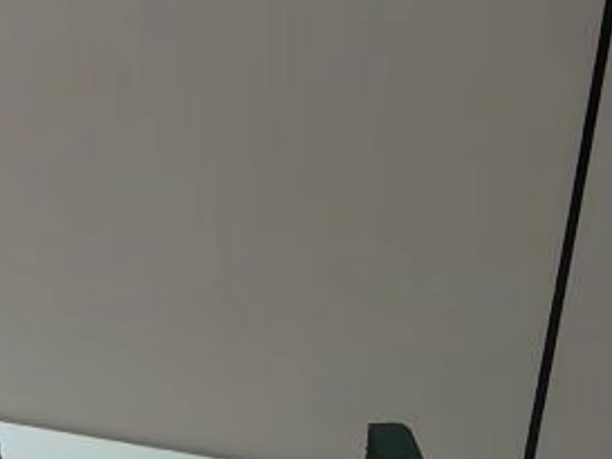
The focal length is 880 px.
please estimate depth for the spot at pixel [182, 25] About 15.9 in from the camera.
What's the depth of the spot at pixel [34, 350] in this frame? 18.5 in.
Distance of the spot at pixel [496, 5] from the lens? Roughly 15.1 in from the viewpoint.
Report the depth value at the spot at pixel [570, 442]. The camera is 18.1 in from the spot at pixel [570, 442].
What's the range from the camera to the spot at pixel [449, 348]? It's 17.7 in away.
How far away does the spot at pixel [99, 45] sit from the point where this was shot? Depth: 16.3 in.
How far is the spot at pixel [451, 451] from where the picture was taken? Roughly 18.4 in from the viewpoint.
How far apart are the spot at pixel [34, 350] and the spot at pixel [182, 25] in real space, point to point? 7.7 in
